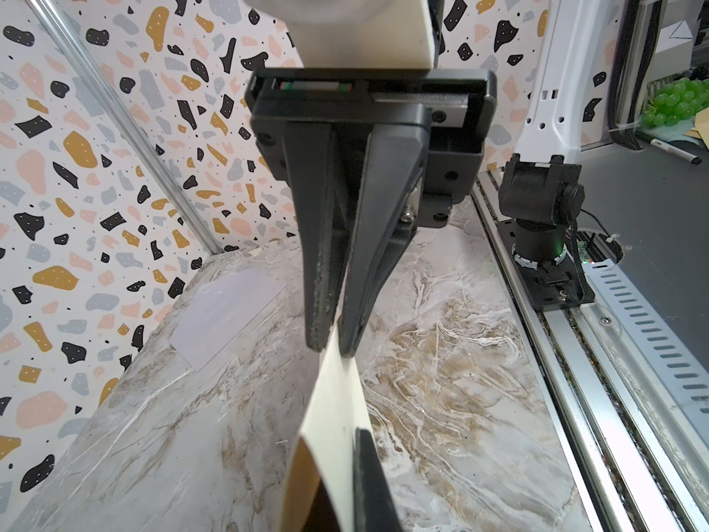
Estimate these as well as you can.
Question: i need the depth for the surface at (216,121)
Answer: ~708mm

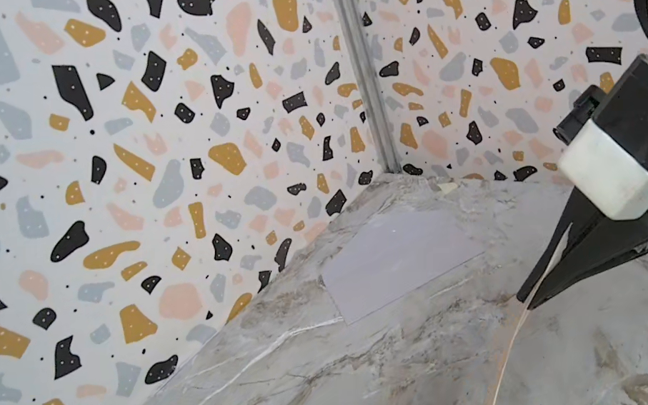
Question: i need the depth for the surface at (395,108)
Answer: ~965mm

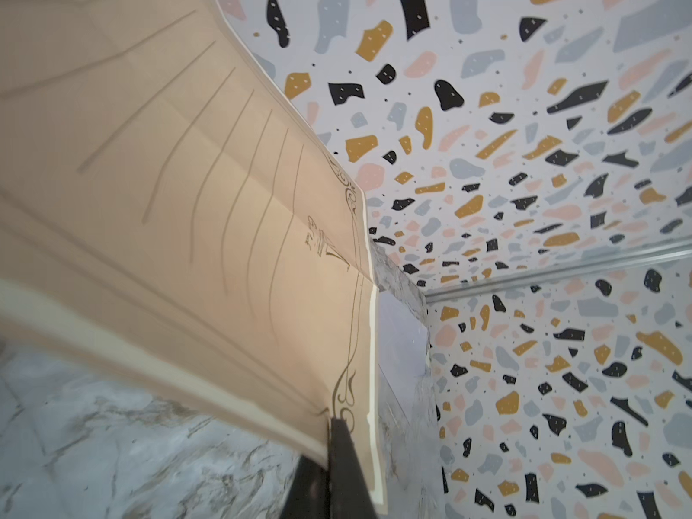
Question: i need the depth for the surface at (385,288)
Answer: ~596mm

